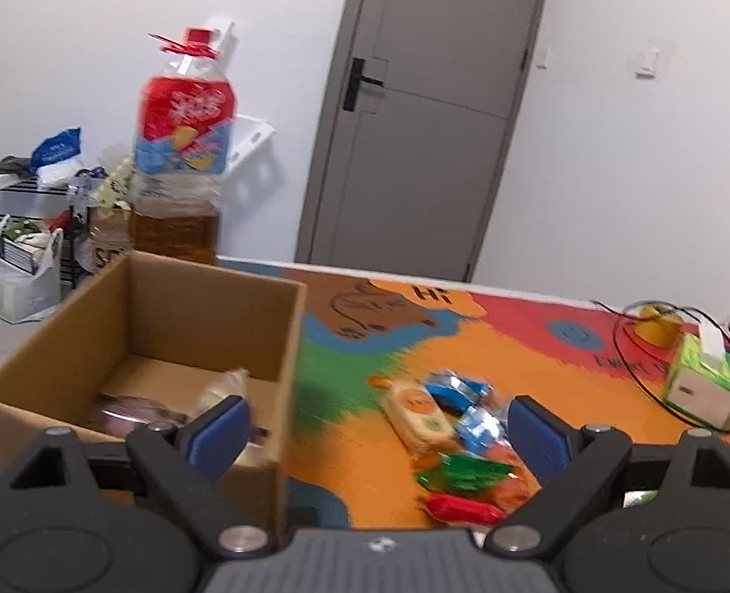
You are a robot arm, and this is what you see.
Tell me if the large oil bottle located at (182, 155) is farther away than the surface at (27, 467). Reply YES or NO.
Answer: YES
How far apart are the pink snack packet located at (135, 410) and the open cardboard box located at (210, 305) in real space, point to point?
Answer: 110 millimetres
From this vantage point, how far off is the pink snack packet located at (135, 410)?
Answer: 280 millimetres
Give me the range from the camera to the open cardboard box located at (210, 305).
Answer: 359 millimetres
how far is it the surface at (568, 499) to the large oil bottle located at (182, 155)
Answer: 478 millimetres
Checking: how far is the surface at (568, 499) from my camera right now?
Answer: 69 millimetres
